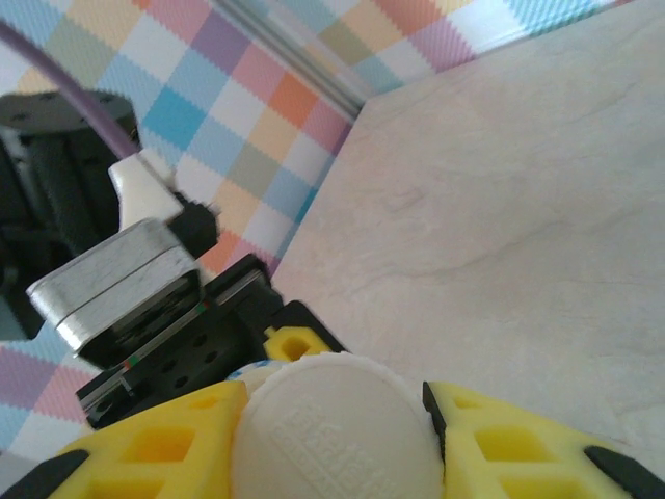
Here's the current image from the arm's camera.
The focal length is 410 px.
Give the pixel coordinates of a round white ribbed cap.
330,421
